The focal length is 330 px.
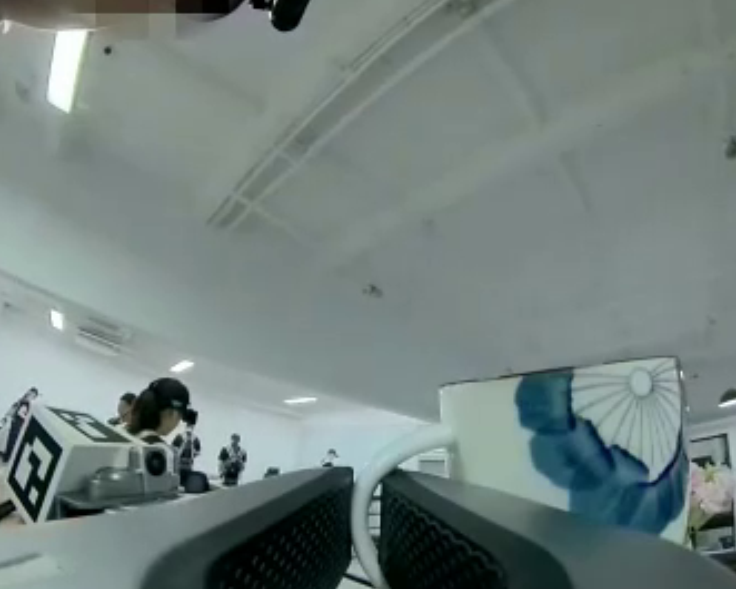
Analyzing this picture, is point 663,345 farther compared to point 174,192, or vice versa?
point 663,345

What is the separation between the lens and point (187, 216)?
3051mm

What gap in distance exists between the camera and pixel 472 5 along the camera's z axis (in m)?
1.454

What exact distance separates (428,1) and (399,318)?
368.2cm

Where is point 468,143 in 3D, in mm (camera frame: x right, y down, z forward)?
(777, -1188, 2452)

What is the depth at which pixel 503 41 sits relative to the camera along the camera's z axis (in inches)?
68.70

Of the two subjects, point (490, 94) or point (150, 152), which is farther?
point (150, 152)

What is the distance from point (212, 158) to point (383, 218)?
1.633 metres

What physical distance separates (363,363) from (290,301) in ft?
4.165

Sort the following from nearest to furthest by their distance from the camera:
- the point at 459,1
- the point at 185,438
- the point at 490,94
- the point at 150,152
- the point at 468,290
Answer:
the point at 459,1, the point at 490,94, the point at 150,152, the point at 468,290, the point at 185,438

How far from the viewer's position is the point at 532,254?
134.46 inches

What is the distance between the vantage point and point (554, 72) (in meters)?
1.856

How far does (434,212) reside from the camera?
10.092 ft

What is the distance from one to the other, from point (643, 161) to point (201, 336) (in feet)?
14.064

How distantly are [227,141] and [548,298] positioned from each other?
3981 mm

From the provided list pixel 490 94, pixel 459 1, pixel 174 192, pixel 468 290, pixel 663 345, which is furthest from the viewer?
pixel 663 345

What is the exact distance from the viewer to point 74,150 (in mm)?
2394

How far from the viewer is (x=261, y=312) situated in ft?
11.307

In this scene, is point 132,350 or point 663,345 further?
point 132,350

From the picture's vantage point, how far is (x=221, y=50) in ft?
5.892

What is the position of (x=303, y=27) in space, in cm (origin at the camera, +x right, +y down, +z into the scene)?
(-38.3, -157.8, 168.0)

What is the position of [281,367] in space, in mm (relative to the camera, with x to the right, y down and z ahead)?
(-942, 792, 3527)

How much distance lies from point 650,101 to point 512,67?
1100mm
